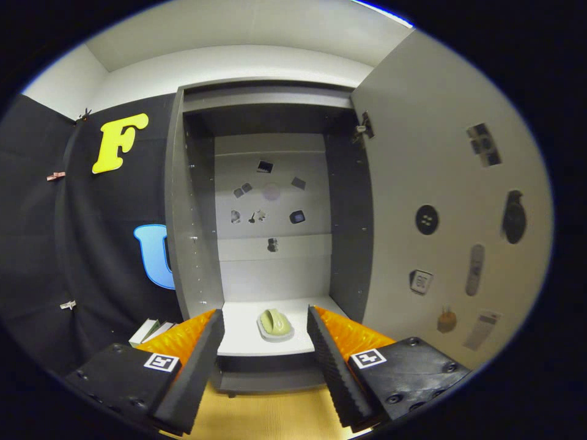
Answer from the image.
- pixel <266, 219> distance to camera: 59 cm.
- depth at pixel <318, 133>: 60 cm.
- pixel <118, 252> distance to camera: 58 cm.
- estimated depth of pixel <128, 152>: 62 cm.
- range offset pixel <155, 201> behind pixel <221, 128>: 16 cm.
